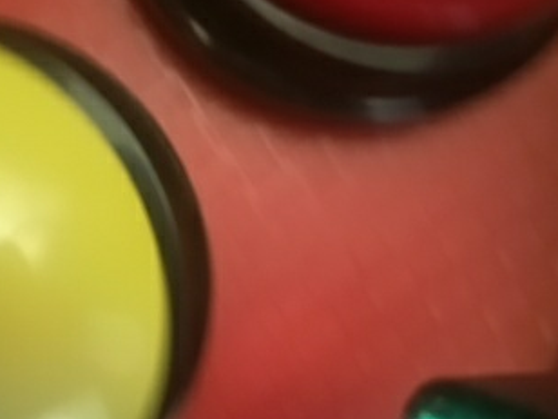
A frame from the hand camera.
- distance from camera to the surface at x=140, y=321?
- 6.8 centimetres
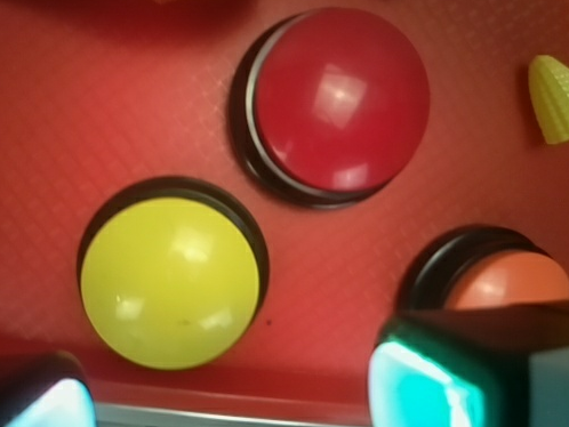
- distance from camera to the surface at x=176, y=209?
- 13.9 centimetres
